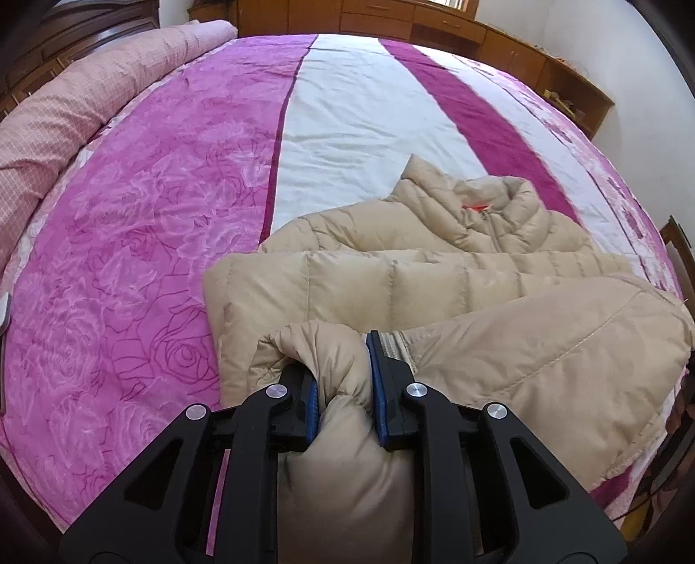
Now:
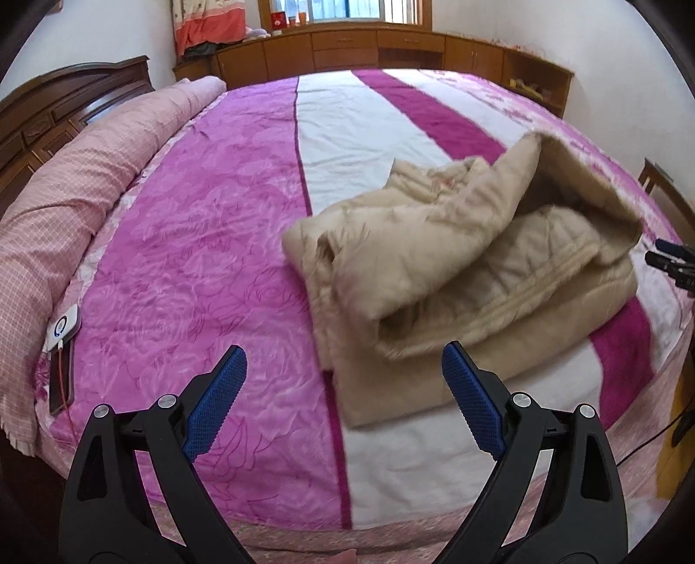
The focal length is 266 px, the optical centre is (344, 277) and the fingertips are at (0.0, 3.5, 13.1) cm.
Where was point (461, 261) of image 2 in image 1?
out of view
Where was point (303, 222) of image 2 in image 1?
[235, 266]
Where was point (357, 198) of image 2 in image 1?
[344, 212]
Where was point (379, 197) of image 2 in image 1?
[378, 220]
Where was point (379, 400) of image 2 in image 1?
out of view
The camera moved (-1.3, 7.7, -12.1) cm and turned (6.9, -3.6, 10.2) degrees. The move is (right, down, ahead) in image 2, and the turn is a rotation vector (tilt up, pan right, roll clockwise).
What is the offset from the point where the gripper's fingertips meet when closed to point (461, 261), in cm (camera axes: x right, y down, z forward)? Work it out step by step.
In image 1: out of view, so can't triangulate
Estimated depth ≈ 14.2 cm
Right of the camera ≈ 6.8 cm
Down from the camera ≈ -0.9 cm
Offset = (right, down, depth) - fingertips = (6.8, -0.9, 14.2) - (0.0, 3.5, 13.1) = (6.8, -4.4, 1.1) cm
If I closed now, would that point be between the fingertips? no
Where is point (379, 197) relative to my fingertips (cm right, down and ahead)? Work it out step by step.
In image 1: (378, 220)
Lens distortion: small
Corrected for the turn = (378, 220) rotated by (-6.9, 3.6, -10.2) degrees = (386, 246)
Shift in y = 246 - 197 = 49 px
Pixels from centre = 246 - 277 = -31 px
Depth = (focal length · move down - pixels from centre · move ahead) / shift = (266 · 7.7 - (-31) · (-12.1)) / 49 = (2048.2 - 375.1) / 49 = 1673.1 / 49 = 34.1 cm
Right of the camera ≈ 4.8 cm
Down from the camera ≈ -10.6 cm
Offset = (right, down, depth) - fingertips = (4.8, -10.6, 34.1) - (0.0, 3.5, 13.1) = (4.8, -14.1, 21.0) cm
If I closed now, would that point be between the fingertips? no
